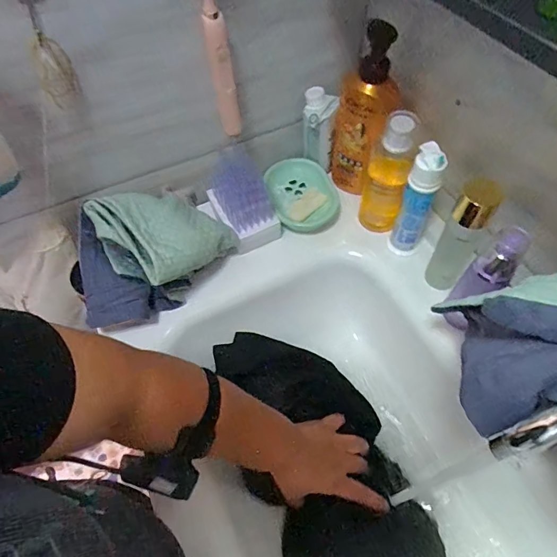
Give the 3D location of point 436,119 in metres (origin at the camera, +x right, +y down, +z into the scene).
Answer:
(0.193, -0.195, 0.510)

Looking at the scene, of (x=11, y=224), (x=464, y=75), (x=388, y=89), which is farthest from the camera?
(x=11, y=224)

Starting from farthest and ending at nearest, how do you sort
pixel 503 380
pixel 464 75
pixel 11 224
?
pixel 11 224, pixel 464 75, pixel 503 380

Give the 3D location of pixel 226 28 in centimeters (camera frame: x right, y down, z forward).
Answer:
(-6.2, -29.7, 49.5)

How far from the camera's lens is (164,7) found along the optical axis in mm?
522

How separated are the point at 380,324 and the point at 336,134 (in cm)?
28.7

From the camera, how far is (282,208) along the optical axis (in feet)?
1.993

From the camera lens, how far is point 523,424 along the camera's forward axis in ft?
0.919

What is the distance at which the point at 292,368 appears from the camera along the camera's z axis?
0.582 metres

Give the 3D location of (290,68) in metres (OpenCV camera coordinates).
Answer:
(0.018, -0.298, 0.592)

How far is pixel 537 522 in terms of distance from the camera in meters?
0.506

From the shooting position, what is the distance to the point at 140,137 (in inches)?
22.64

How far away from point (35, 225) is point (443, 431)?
0.634 metres

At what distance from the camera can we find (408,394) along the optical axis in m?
0.605

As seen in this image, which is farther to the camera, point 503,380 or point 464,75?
point 464,75

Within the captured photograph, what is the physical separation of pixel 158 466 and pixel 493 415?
0.286 metres

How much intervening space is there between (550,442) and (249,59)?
1.743 ft

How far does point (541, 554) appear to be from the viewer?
0.490 metres

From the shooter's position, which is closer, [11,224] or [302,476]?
[302,476]

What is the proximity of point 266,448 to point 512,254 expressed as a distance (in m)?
0.324

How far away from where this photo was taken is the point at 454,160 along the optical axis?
52.4 cm

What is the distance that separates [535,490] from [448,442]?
10.9cm

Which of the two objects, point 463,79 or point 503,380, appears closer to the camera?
point 503,380
